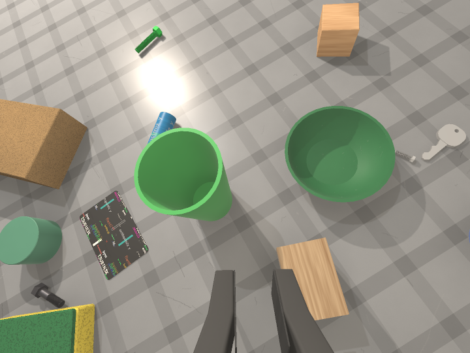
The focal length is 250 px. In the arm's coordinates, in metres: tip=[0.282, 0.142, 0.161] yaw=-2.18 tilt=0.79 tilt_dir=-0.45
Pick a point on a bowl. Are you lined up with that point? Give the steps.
Bowl: at (339, 153)
Spot straight below the gripper: (263, 270)
Error right in the image ≈ 0.090 m
Error up in the image ≈ 0.116 m
Image right, in the arm's axes = (cos(yaw), sin(yaw)) = (cos(-2.18), sin(-2.18)) = (-0.572, -0.820)
Image up, in the arm's axes = (-sin(yaw), cos(yaw)) = (0.820, -0.572)
Move = error right · image right + error up · image up = 0.090 · (-0.572, -0.820) + 0.116 · (0.820, -0.572) = (0.044, -0.140) m
Goal = tip + move = (0.282, 0.142) + (0.044, -0.140) = (0.326, 0.002) m
Length of the move = √(0.044² + (-0.140)²) = 0.147 m
Lined up (within 0.02 m)? 0.147 ≥ 0.02, so no
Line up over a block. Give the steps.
Block: at (315, 277)
Spot straight below the gripper: (263, 270)
Error right in the image ≈ 0.042 m
Error up in the image ≈ -0.002 m
Image right, in the arm's axes = (cos(yaw), sin(yaw)) = (cos(-2.18), sin(-2.18)) = (-0.572, -0.820)
Image up, in the arm's axes = (-sin(yaw), cos(yaw)) = (0.820, -0.572)
Move = error right · image right + error up · image up = 0.042 · (-0.572, -0.820) + (-0.002) · (0.820, -0.572) = (-0.026, -0.033) m
Goal = tip + move = (0.282, 0.142) + (-0.026, -0.033) = (0.256, 0.109) m
Length of the move = √((-0.026)² + (-0.033)²) = 0.042 m
Lined up before moving (within 0.02 m)? 0.042 ≥ 0.02, so no
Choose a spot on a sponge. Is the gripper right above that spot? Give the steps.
Sponge: at (49, 331)
Spot straight below the gripper: (263, 270)
Error right in the image ≈ -0.195 m
Error up in the image ≈ -0.048 m
Image right, in the arm's axes = (cos(yaw), sin(yaw)) = (cos(-2.18), sin(-2.18)) = (-0.572, -0.820)
Image up, in the arm's axes = (-sin(yaw), cos(yaw)) = (0.820, -0.572)
Move = error right · image right + error up · image up = -0.195 · (-0.572, -0.820) + (-0.048) · (0.820, -0.572) = (0.072, 0.187) m
Goal = tip + move = (0.282, 0.142) + (0.072, 0.187) = (0.354, 0.329) m
Length of the move = √(0.072² + 0.187²) = 0.200 m
Lined up (within 0.02 m)? 0.200 ≥ 0.02, so no
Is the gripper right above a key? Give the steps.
Key: at (446, 140)
Spot straight below the gripper: (263, 270)
Error right in the image ≈ 0.195 m
Error up in the image ≈ 0.123 m
Image right, in the arm's axes = (cos(yaw), sin(yaw)) = (cos(-2.18), sin(-2.18)) = (-0.572, -0.820)
Image up, in the arm's axes = (-sin(yaw), cos(yaw)) = (0.820, -0.572)
Move = error right · image right + error up · image up = 0.195 · (-0.572, -0.820) + 0.123 · (0.820, -0.572) = (-0.011, -0.230) m
Goal = tip + move = (0.282, 0.142) + (-0.011, -0.230) = (0.271, -0.088) m
Length of the move = √((-0.011)² + (-0.230)²) = 0.230 m
Lined up (within 0.02 m)? 0.230 ≥ 0.02, so no
